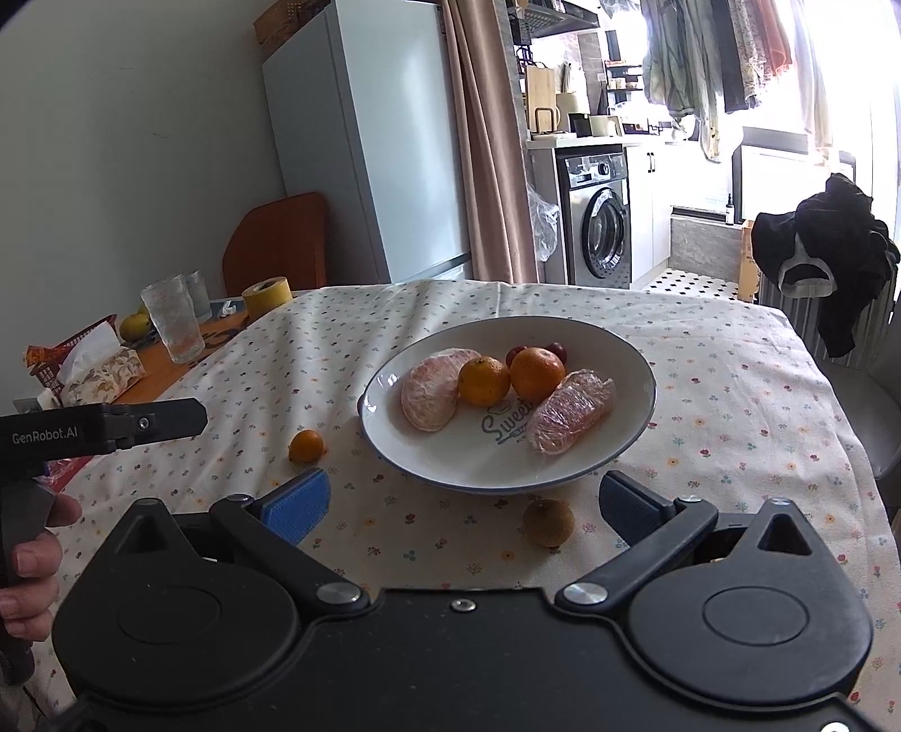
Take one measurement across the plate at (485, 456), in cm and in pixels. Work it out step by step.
True span ≈ 19.8 cm
Edges: (359, 416), (656, 394)
Apparent span = sqrt((656 - 359)^2 + (416 - 394)^2) = 298 px
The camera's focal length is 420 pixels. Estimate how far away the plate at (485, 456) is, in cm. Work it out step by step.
Distance = focal length * true span / apparent span = 420 * 19.8 / 298 = 27.9 cm
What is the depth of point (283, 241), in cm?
115.8
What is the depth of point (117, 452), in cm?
32.0
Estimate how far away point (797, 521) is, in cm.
6.5
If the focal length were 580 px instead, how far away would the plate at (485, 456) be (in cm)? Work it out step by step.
Distance = focal length * true span / apparent span = 580 * 19.8 / 298 = 38.5 cm
